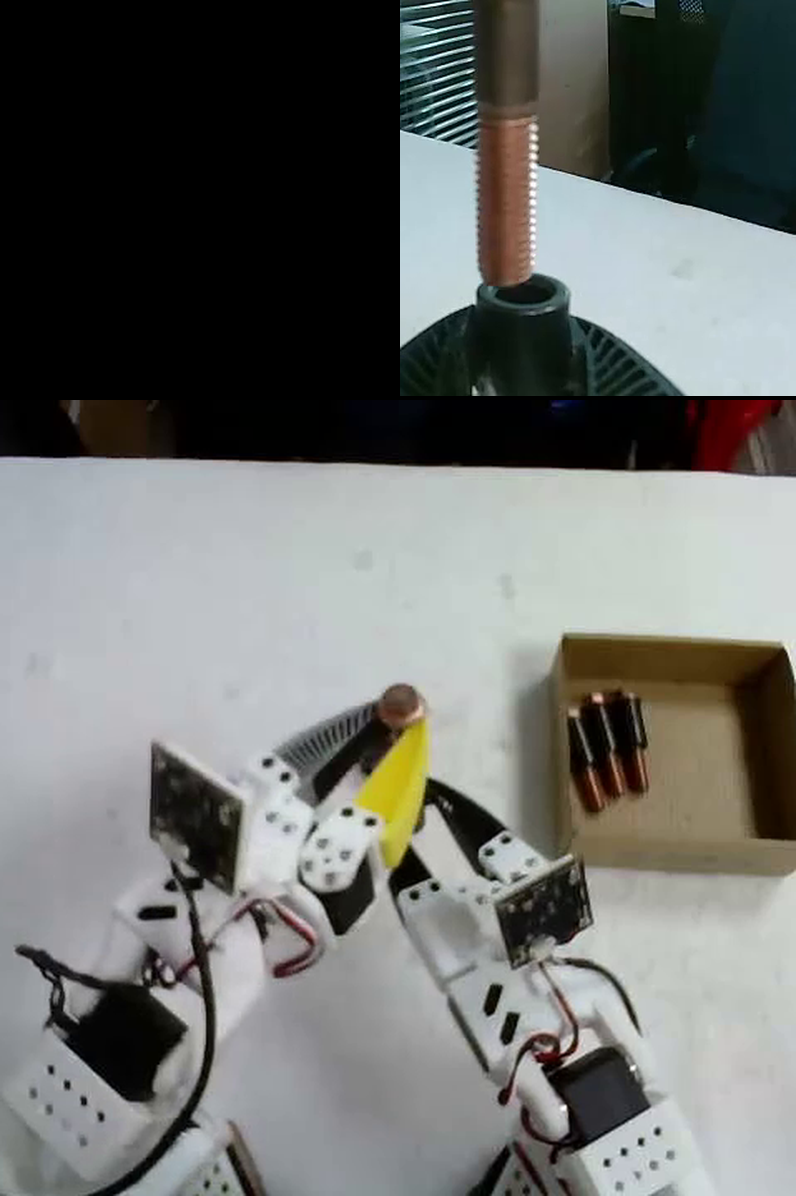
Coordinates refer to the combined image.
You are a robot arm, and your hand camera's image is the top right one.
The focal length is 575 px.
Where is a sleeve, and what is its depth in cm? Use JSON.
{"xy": [523, 388], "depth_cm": 11.7}
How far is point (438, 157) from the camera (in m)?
0.532
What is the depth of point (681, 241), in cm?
42.0
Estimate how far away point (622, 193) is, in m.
0.487
